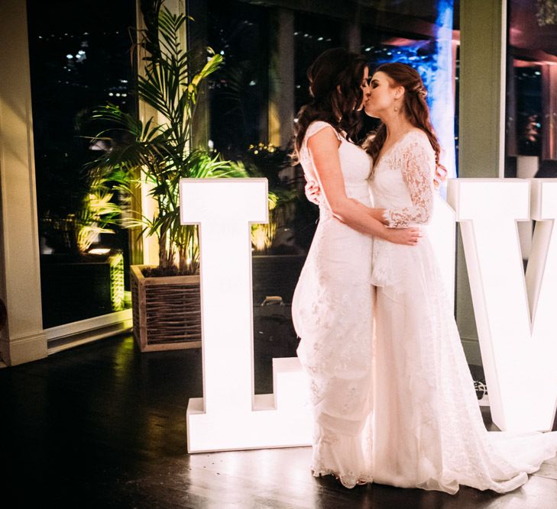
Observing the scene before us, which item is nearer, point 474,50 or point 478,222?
point 478,222

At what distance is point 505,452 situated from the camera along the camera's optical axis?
2.66 metres

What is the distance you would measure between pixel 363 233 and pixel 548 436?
4.08 ft

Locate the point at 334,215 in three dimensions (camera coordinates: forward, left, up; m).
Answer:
(2.48, -0.21, 0.15)

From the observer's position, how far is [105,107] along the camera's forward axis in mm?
4805

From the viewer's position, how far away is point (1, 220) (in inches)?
162

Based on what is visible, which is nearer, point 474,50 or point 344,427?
point 344,427

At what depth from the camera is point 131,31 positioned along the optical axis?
538 cm

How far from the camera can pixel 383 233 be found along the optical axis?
243 centimetres

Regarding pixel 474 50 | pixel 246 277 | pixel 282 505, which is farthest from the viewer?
pixel 474 50

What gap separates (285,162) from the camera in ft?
17.7

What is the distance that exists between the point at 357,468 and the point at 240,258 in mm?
950

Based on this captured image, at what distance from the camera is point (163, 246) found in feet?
15.9

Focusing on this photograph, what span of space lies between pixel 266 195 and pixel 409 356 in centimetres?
87

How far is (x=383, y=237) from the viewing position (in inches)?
96.2

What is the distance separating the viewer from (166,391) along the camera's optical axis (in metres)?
3.65

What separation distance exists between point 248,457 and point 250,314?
605 millimetres

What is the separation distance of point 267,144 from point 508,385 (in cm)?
314

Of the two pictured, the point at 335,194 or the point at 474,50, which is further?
the point at 474,50

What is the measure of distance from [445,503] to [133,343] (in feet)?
10.2

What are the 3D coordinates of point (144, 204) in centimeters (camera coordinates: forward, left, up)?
(548, 114, 42)

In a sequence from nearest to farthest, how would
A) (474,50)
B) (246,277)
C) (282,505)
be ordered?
1. (282,505)
2. (246,277)
3. (474,50)

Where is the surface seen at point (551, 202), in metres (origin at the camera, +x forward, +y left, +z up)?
(2.87, -1.21, 0.23)
